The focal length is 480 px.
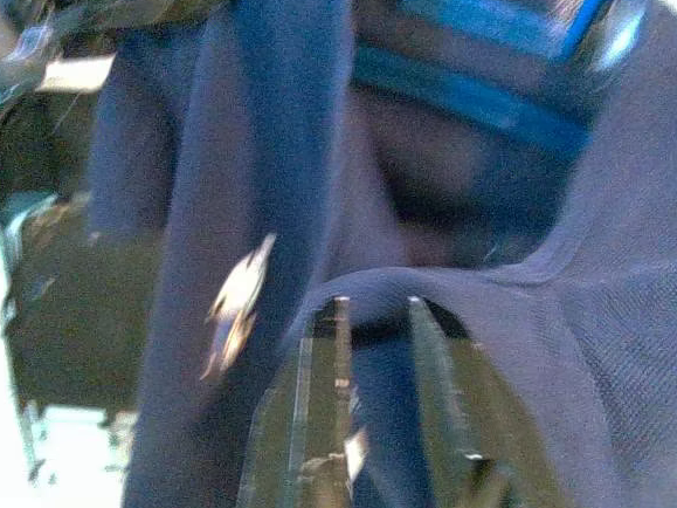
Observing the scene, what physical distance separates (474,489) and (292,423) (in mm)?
28

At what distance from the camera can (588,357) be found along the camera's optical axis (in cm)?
11.2

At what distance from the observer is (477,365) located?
7.9 cm

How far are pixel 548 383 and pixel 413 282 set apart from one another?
0.120 ft

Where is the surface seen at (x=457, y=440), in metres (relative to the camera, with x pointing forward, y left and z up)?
(0.070, -0.018, -0.027)

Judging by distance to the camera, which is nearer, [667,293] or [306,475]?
[306,475]

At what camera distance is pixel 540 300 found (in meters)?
0.12

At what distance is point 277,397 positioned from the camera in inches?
3.18

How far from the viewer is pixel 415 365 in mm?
97

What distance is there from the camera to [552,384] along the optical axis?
104 mm

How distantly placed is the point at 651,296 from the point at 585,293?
1.5 centimetres

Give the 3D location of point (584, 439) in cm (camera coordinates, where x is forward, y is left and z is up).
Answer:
(10.2, -5.3, -4.0)

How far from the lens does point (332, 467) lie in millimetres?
63

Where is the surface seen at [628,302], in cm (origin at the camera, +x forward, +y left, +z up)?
(11.8, -7.3, -1.2)

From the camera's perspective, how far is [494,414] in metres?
0.07

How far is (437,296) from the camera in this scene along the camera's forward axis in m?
0.11

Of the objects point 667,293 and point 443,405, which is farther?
point 667,293

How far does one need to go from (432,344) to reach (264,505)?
0.133ft
